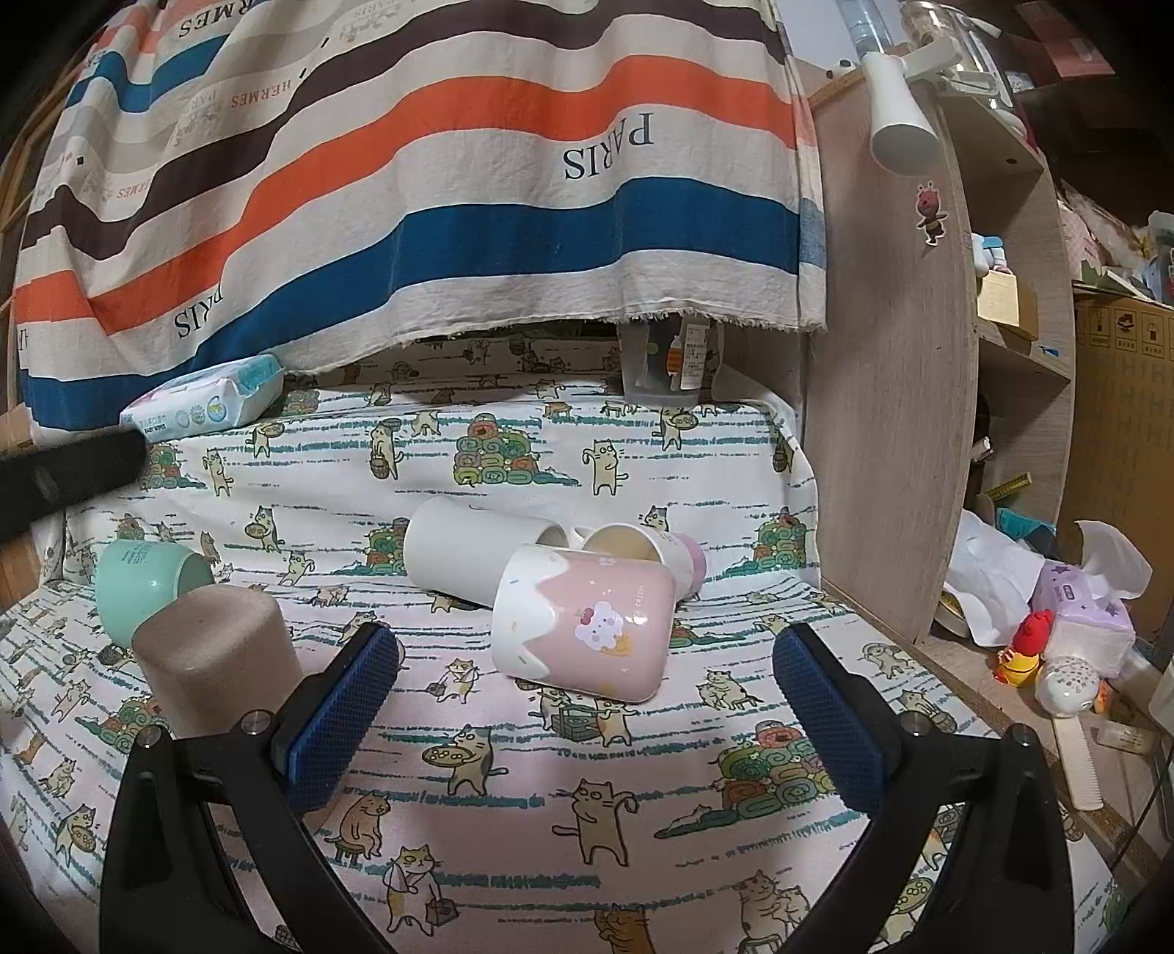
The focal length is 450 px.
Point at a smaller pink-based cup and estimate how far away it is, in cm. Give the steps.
Position in the image: (580, 621)
Edge pixels: (493, 610), (670, 635)
Span in the image = √((670 − 493)² + (635 − 610)²) = 179 px
Actual span ≈ 9.3 cm
Distance from the camera = focal length × actual span / span in the image = 450 × 9.3 / 179 = 23.4 cm
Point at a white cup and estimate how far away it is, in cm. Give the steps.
Position in the image: (458, 548)
Edge pixels: (471, 602), (491, 510)
Span in the image = √((491 − 471)² + (602 − 510)²) = 94 px
Actual span ≈ 7.3 cm
Distance from the camera = focal length × actual span / span in the image = 450 × 7.3 / 94 = 34.9 cm
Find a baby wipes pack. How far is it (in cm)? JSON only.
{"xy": [226, 395], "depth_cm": 33.0}
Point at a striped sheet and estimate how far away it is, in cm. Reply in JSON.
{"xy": [352, 177], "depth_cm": 31.1}
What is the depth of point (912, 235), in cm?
23.3
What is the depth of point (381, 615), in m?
0.332
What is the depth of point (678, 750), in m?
0.211
